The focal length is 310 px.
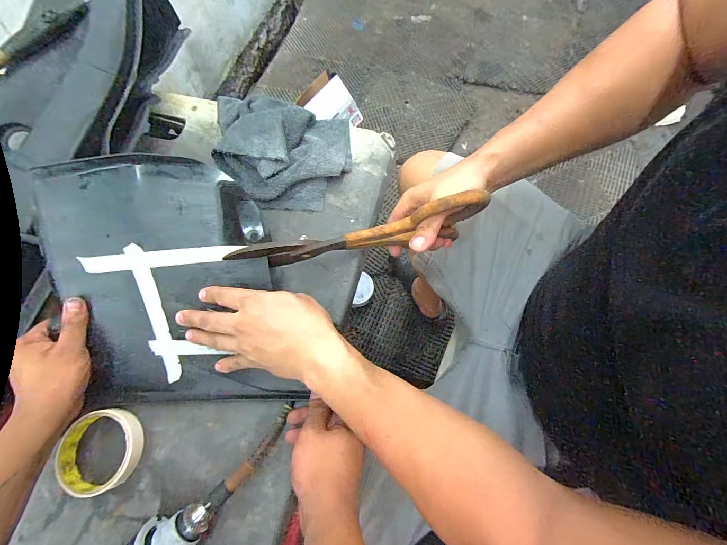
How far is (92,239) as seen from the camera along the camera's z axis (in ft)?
1.15

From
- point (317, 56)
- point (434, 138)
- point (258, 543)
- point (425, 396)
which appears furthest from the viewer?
point (317, 56)

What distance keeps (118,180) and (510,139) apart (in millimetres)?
439

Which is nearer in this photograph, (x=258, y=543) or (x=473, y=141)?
(x=258, y=543)

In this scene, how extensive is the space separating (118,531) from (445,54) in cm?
173.9

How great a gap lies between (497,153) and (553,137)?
61mm

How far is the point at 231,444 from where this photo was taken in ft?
1.15

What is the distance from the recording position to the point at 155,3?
524 mm

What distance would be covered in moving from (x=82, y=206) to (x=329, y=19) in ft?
5.20

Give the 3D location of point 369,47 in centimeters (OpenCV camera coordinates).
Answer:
(2.7, -102.1, 141.6)

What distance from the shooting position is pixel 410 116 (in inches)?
48.83

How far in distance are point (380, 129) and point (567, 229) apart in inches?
37.75

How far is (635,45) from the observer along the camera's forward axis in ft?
0.99

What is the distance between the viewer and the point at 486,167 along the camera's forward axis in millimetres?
345

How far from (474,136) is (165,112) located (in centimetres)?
107.9

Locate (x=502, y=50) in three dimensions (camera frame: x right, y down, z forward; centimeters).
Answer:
(61.7, -98.2, 137.7)

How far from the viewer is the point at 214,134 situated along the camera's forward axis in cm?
49.7

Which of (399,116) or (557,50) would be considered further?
(557,50)

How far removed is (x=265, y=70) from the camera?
1550mm

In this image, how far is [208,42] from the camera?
1257 millimetres

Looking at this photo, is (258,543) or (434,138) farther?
(434,138)

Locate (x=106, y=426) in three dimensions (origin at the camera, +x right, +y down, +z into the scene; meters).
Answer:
(-0.301, 0.181, 0.365)

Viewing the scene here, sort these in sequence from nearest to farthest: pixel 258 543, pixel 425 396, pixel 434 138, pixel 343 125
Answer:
pixel 425 396, pixel 258 543, pixel 343 125, pixel 434 138
